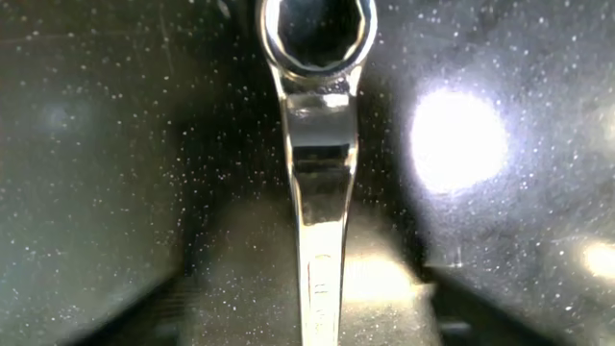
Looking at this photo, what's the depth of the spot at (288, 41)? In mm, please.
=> 64 millimeters or so.
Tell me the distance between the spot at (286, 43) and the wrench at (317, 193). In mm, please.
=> approx 34 millimeters
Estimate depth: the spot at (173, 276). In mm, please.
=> Roughly 93 millimeters.
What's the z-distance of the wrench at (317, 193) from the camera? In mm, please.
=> Approximately 74 millimeters.
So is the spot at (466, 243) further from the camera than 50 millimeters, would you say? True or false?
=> true
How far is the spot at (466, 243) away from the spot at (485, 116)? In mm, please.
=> About 39 millimeters, straight-line.
